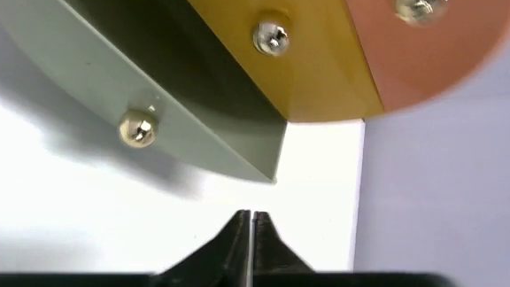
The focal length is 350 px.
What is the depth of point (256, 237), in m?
0.109
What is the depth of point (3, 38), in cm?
19.9
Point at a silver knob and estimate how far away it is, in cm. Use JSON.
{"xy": [421, 3], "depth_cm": 14.9}
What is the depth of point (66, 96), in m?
0.230
